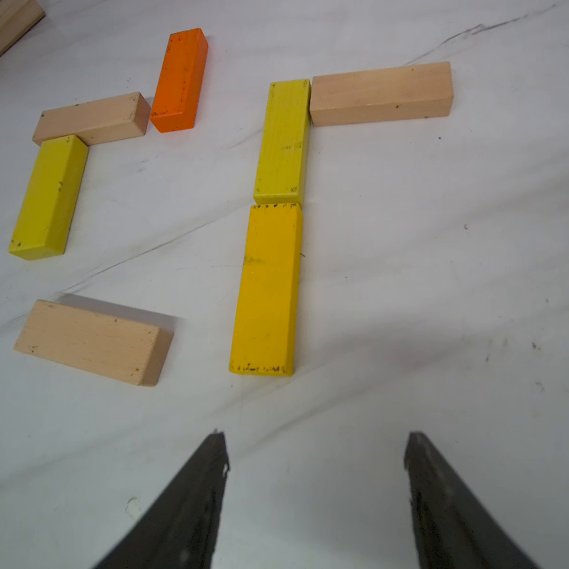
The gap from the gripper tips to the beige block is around 14.7 centimetres.
